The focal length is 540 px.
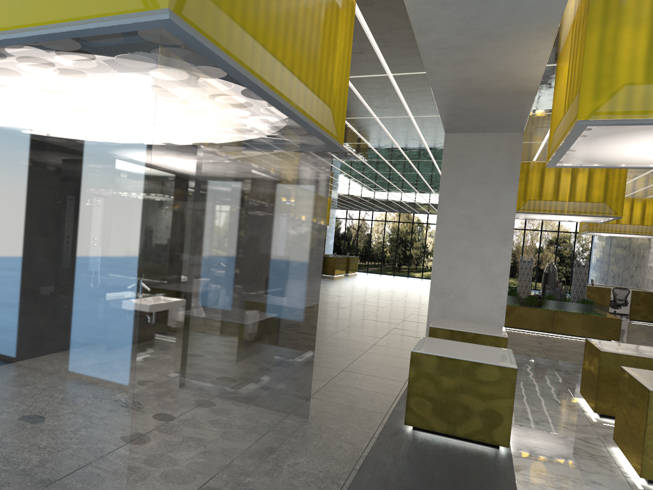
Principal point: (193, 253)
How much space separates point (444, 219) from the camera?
1291cm

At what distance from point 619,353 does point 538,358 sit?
5.70 metres

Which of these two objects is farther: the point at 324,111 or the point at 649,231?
the point at 649,231

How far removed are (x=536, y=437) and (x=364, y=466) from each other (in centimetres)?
335

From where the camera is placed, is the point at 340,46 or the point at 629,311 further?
the point at 629,311

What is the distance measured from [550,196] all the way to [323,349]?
1140 centimetres

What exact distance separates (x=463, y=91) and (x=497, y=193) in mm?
3954

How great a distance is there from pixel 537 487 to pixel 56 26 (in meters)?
6.81

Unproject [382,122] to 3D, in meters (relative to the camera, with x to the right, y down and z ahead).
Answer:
(5.06, -3.52, 14.62)

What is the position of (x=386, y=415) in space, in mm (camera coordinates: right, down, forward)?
(2929, 2468, 8308)

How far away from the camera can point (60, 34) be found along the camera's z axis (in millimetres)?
3825

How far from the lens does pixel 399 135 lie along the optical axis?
16.2 meters

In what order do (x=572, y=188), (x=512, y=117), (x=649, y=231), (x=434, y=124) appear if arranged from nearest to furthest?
(x=512, y=117) < (x=434, y=124) < (x=572, y=188) < (x=649, y=231)

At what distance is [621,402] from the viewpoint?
295 inches

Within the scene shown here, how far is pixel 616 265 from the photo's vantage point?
1383 inches

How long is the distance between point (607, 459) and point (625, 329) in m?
19.5

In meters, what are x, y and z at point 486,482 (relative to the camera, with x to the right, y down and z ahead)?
(3.30, 2.59, 6.17)

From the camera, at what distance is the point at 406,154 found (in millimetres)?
19345

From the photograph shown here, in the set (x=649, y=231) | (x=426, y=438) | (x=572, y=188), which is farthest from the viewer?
(x=649, y=231)

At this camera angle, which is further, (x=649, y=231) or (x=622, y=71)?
(x=649, y=231)

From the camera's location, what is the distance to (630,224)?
26.1 m

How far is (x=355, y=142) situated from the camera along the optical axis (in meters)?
17.8

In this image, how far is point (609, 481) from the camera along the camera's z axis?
6470 millimetres
